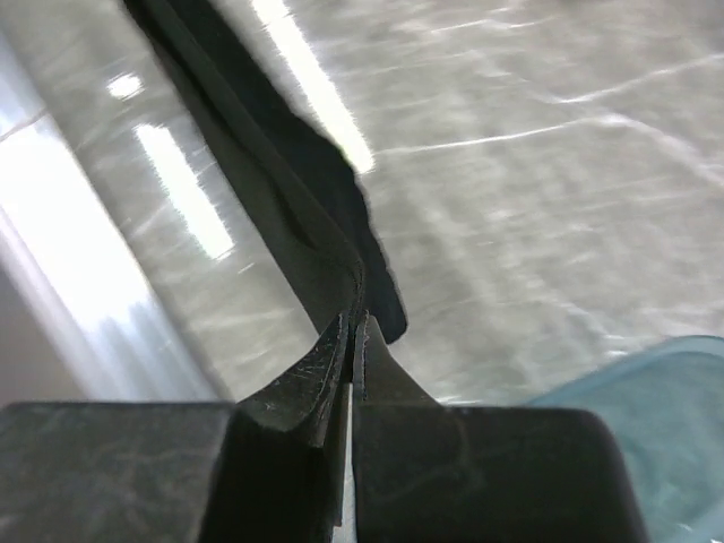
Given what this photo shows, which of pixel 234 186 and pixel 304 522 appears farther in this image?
pixel 234 186

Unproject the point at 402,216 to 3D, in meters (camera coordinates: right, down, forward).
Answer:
(0.028, -0.047, 0.400)

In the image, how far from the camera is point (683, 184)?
1.352 feet

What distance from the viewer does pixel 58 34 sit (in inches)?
15.11

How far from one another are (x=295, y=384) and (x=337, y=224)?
0.965 ft

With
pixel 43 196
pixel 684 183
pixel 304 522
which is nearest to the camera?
pixel 304 522

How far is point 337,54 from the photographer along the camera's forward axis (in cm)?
39.5

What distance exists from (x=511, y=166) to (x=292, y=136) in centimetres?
19.9

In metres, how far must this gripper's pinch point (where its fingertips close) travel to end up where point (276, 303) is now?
0.26

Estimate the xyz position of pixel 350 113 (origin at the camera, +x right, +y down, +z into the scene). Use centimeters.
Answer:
(-1.8, -13.9, 39.7)

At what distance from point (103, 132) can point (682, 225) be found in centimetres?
53.4

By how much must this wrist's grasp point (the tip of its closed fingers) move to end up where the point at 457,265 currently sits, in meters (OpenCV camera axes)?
(0.084, -0.022, 0.254)

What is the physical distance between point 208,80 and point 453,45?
0.721 ft

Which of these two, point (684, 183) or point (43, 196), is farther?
point (684, 183)

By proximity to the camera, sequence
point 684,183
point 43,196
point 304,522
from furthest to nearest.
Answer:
point 684,183 > point 43,196 > point 304,522

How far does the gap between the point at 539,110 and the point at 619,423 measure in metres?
0.30

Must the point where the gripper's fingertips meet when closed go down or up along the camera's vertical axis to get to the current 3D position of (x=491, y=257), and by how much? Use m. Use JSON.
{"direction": "up", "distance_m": 0.029}

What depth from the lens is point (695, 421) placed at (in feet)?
1.37

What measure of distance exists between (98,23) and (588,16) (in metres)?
0.44

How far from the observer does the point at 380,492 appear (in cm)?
3.0

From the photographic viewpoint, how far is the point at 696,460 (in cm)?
41.7

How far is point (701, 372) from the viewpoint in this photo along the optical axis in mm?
416

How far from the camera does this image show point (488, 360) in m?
0.41

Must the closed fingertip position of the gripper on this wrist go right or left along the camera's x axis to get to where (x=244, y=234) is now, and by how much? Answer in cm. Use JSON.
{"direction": "left", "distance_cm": 10.6}

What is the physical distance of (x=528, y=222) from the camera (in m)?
0.41

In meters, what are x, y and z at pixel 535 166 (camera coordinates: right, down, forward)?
(0.151, -0.093, 0.405)
